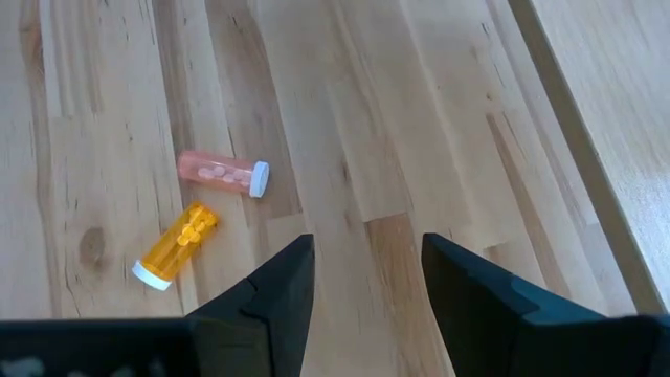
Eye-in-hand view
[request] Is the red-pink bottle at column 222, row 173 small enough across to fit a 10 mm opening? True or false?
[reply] false
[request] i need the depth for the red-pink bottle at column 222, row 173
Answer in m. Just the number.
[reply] 0.258
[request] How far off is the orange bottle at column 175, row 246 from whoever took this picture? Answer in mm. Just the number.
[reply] 236
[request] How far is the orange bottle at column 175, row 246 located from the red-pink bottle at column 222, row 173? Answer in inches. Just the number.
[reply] 2.4
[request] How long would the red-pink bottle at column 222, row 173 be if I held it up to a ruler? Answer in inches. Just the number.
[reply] 2.7
